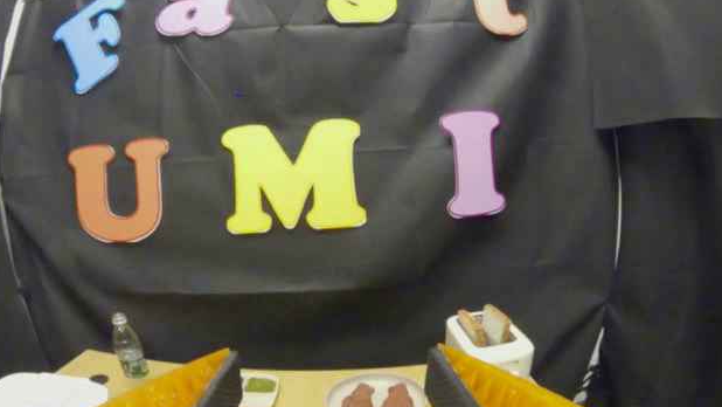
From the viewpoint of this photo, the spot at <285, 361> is 36 inches away.
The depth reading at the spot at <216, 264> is 36 inches.
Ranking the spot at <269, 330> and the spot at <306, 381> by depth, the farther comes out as the spot at <269, 330>.
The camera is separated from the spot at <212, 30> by 35 inches.
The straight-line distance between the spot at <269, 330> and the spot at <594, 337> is 40 inches.
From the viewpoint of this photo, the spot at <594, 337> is 38 inches away.
